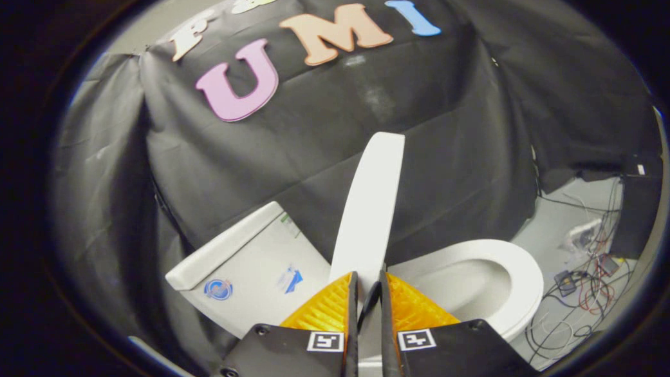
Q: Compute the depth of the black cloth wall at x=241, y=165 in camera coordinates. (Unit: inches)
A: Around 24.5 inches
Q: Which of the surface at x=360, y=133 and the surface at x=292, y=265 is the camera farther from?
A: The surface at x=360, y=133
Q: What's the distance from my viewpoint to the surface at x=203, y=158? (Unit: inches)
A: Around 24.2 inches
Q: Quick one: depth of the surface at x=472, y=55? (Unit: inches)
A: Around 21.3 inches
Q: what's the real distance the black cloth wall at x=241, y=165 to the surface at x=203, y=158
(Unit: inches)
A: Around 6.3 inches
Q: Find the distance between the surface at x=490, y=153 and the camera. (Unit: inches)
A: Around 24.4 inches
